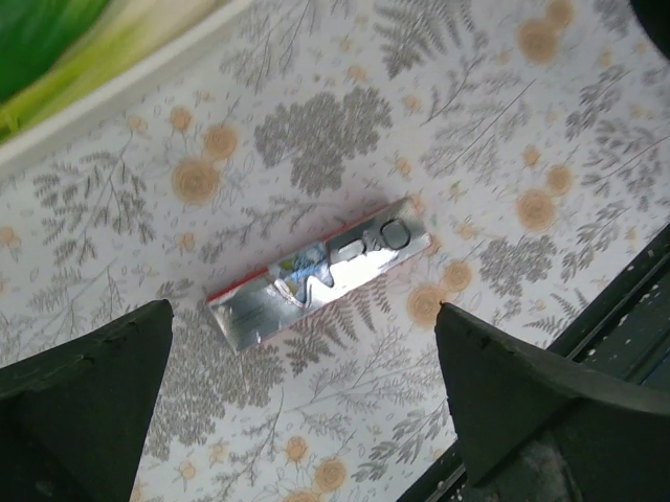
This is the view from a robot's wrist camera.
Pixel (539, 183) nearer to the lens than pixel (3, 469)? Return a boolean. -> false
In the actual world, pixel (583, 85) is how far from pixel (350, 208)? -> roughly 11.1 inches
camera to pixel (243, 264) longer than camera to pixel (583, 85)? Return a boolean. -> false
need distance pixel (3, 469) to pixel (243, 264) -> roughly 12.8 inches
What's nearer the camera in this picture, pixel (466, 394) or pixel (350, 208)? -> pixel (466, 394)
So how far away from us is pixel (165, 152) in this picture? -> roughly 14.9 inches
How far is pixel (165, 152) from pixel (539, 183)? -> roughly 14.0 inches
